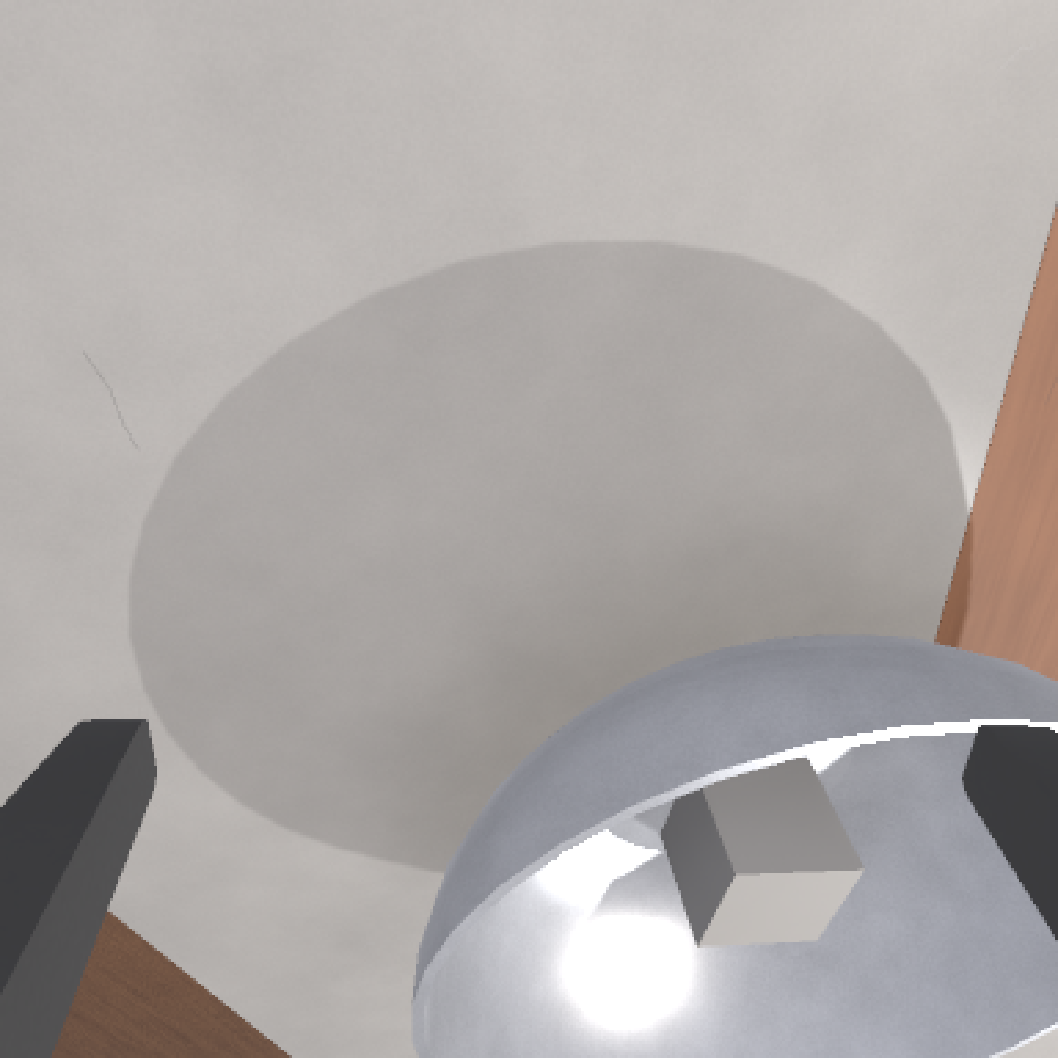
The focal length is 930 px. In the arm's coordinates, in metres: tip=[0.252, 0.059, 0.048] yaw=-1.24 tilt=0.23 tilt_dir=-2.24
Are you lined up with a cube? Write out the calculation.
Cube: at (759, 858)
Going straight down, the gripper lands at: (446, 303)
Gap right in the picture: about 0.078 m
Gap up in the picture: about -0.143 m
Picture right, in the arm's axes = (cos(yaw), sin(yaw)) = (cos(-1.24), sin(-1.24)) = (0.325, -0.946)
Picture up, in the arm's axes = (-sin(yaw), cos(yaw)) = (0.946, 0.325)
Move = gap right * picture right + gap up * picture up = 0.078 * (0.325, -0.946) + (-0.143) * (0.946, 0.325) = (-0.110, -0.120) m
New position = tip + move = (0.252, 0.059) + (-0.110, -0.120) = (0.142, -0.061) m
Distance to move = sqrt((-0.110)^2 + (-0.120)^2) = 0.163 m
Lined up (within 0.02 m)? 0.163 >= 0.02, so no
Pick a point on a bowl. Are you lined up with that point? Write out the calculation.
Bowl: at (618, 913)
Going straight down, the gripper lands at: (446, 303)
Gap right in the picture: about 0.054 m
Gap up in the picture: about -0.207 m
Picture right, in the arm's axes = (cos(yaw), sin(yaw)) = (cos(-1.24), sin(-1.24)) = (0.325, -0.946)
Picture up, in the arm's axes = (-sin(yaw), cos(yaw)) = (0.946, 0.325)
Move = gap right * picture right + gap up * picture up = 0.054 * (0.325, -0.946) + (-0.207) * (0.946, 0.325) = (-0.178, -0.118) m
New position = tip + move = (0.252, 0.059) + (-0.178, -0.118) = (0.074, -0.059) m
Distance to move = sqrt((-0.178)^2 + (-0.118)^2) = 0.214 m
Lined up (within 0.02 m)? 0.214 >= 0.02, so no
